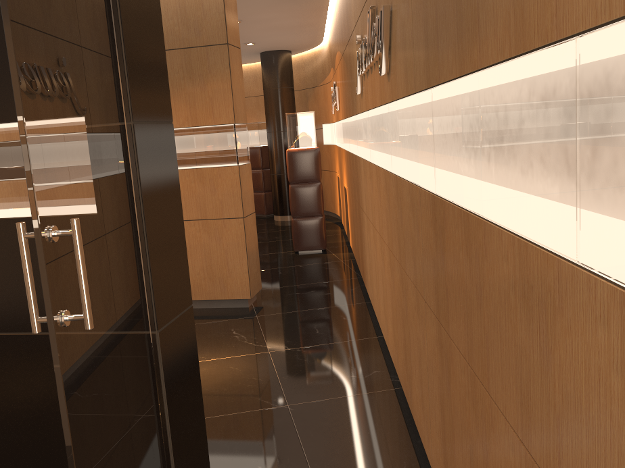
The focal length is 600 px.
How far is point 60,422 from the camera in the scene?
2708 mm

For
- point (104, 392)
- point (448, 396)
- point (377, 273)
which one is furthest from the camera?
point (377, 273)

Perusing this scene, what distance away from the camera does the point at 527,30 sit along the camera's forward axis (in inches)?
48.6

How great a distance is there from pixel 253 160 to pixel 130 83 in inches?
408

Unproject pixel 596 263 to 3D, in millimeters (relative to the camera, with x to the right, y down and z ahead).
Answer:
(481, 49, 1019)

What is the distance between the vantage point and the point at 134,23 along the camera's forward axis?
2.43 meters

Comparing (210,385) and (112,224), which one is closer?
(112,224)

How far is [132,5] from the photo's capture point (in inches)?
95.6

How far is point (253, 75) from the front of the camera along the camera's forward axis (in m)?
13.4

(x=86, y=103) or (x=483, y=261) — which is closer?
(x=483, y=261)

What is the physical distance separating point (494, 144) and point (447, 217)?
0.62 m

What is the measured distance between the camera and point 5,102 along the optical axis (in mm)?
2474

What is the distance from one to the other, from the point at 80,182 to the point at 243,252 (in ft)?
13.5

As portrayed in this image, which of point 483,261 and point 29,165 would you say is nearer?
point 29,165

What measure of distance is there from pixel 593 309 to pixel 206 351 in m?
4.22

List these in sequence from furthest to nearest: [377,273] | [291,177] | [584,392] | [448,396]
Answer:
[291,177] > [377,273] > [448,396] > [584,392]

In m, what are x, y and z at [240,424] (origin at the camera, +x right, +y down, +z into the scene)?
(-0.44, 1.16, 3.66)

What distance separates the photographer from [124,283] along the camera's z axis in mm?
2235

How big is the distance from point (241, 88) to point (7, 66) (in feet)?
12.1

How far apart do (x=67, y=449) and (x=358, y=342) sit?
338 cm

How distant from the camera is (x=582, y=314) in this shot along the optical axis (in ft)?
3.54

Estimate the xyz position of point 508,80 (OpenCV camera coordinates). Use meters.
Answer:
(0.45, -0.36, 1.38)

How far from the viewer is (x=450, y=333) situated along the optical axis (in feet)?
7.27
